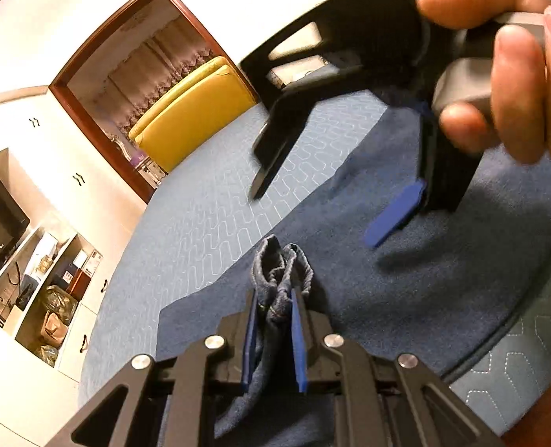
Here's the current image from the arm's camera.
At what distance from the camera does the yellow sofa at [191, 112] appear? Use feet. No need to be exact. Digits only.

5

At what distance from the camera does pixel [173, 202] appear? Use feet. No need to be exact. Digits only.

3

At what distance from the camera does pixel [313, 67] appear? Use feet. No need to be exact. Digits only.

6

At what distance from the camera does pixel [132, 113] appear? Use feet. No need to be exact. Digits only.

10

